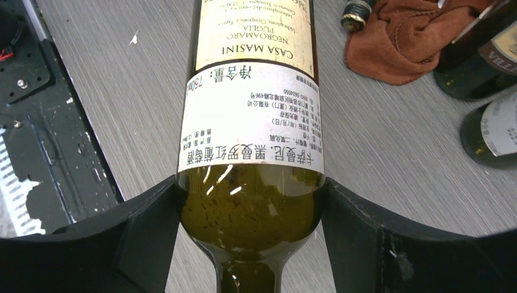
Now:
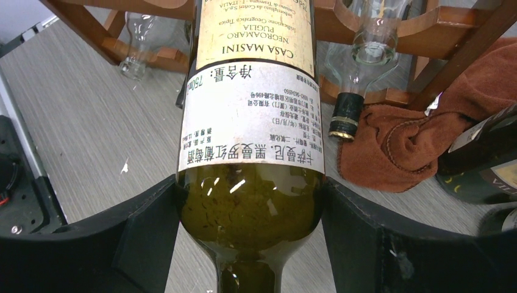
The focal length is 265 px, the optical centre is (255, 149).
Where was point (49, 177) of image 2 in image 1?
[55, 42]
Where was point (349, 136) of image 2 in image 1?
[361, 19]
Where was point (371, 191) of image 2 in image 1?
[372, 82]
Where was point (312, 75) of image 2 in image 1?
moved
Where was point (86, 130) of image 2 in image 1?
[95, 0]
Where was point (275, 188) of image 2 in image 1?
moved
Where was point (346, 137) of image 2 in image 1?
[358, 20]
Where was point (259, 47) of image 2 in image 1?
moved
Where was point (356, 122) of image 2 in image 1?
[370, 8]
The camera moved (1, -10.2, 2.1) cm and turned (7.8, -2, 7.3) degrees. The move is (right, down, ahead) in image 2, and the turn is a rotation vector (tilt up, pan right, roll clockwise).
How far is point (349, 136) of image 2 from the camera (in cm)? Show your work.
Same point in image 1: (361, 19)
Lens distortion: small
With the camera's turn undone = (361, 19) rotated by (-7.8, 2, -7.3) degrees = (351, 48)
Shift in y = 48 − 136 = -88 px
Pixels from centre = 48 − 149 = -101 px
Depth = (focal length × move down − pixels from centre × move ahead) ÷ shift = (265 × (-10.2) − (-101) × 2.1) ÷ (-88) = (-2703 − (-212.1)) ÷ (-88) = -2490.9 ÷ (-88) = 28.3 cm
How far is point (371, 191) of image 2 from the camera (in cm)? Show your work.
Same point in image 1: (372, 82)
Lens distortion: small
With the camera's turn undone = (372, 82) rotated by (-7.8, 2, -7.3) degrees = (373, 104)
Shift in y = 104 − 191 = -87 px
Pixels from centre = 104 − 149 = -45 px
Depth = (focal length × move down − pixels from centre × move ahead) ÷ shift = (265 × (-10.2) − (-45) × 2.1) ÷ (-87) = (-2703 − (-94.5)) ÷ (-87) = -2608.5 ÷ (-87) = 30.0 cm
